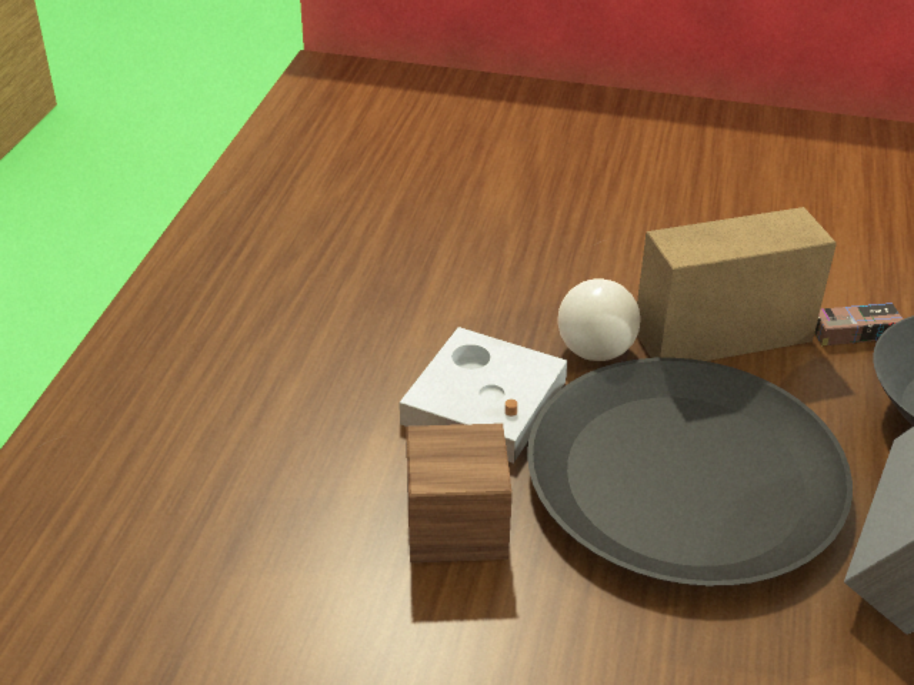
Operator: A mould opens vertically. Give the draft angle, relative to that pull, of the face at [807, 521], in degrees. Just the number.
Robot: 63
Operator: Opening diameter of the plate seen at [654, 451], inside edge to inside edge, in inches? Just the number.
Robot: 8
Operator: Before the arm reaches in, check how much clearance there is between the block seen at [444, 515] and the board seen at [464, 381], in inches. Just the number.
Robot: 1
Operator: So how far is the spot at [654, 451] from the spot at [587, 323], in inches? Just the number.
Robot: 4
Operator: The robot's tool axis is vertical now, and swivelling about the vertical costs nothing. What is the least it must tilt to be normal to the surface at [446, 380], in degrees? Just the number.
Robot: 0
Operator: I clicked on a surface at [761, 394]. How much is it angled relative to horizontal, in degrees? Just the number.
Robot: 33
